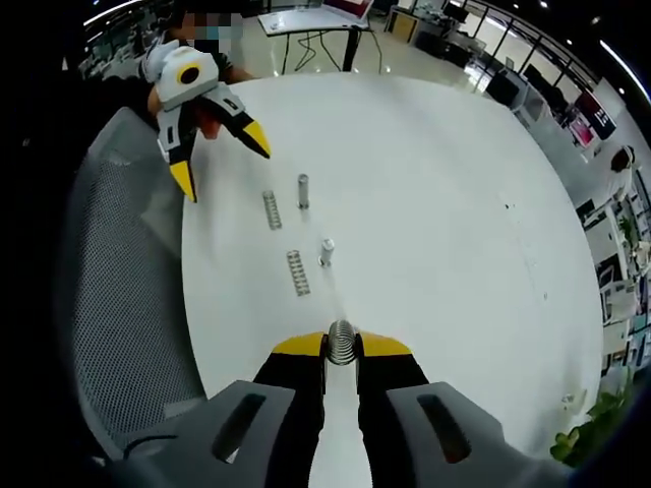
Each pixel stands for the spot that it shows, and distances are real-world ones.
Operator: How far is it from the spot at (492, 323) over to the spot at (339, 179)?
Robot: Just about 327 mm.
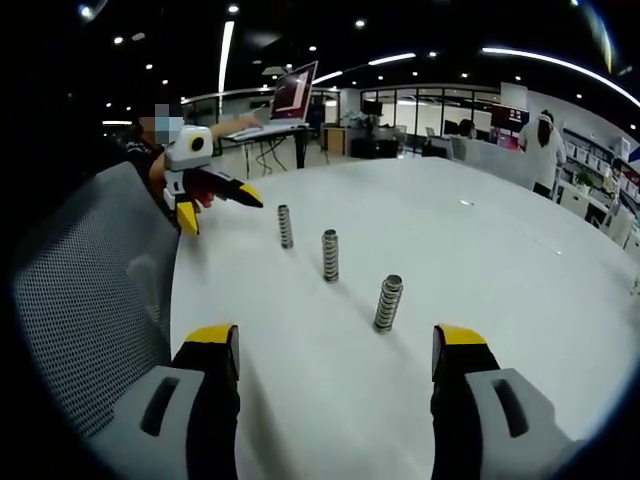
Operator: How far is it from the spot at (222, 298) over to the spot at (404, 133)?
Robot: Just about 5648 mm.
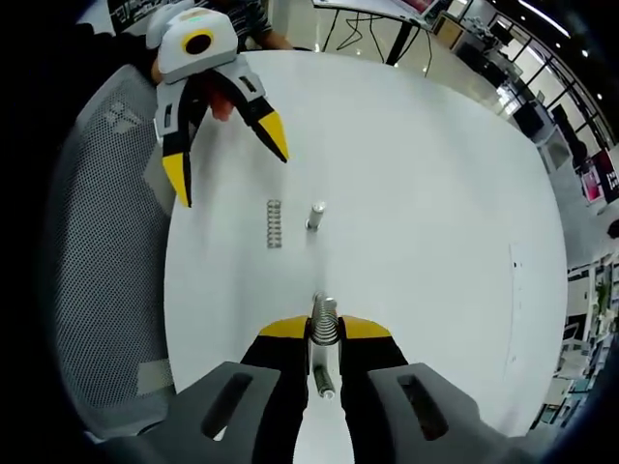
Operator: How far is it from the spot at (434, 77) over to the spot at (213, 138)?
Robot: Just about 2440 mm.
